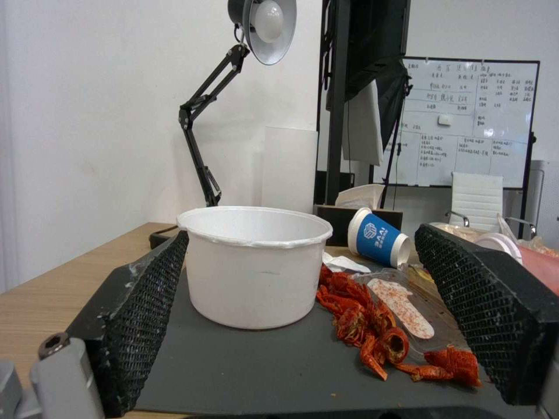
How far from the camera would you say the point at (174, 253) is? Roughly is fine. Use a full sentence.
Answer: Measured from the camera, the point at (174, 253) is 0.11 meters away.
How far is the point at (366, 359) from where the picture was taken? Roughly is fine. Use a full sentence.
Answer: The camera is separated from the point at (366, 359) by 0.28 meters.
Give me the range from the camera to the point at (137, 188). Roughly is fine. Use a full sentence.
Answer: The distance between the lens and the point at (137, 188) is 0.85 meters.
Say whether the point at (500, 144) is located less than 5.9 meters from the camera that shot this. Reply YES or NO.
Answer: YES
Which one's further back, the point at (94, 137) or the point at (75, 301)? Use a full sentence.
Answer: Of the two, the point at (94, 137) and the point at (75, 301), the farther is the point at (94, 137).
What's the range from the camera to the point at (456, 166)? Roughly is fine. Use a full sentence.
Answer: Seen from the camera, the point at (456, 166) lies at a depth of 2.63 meters.
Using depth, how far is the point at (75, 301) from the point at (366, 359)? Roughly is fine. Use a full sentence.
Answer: distance from the point at (75, 301) to the point at (366, 359) is roughly 0.40 meters
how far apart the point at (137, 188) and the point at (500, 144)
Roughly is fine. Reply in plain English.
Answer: Straight-line distance, the point at (137, 188) to the point at (500, 144): 3.00 meters.
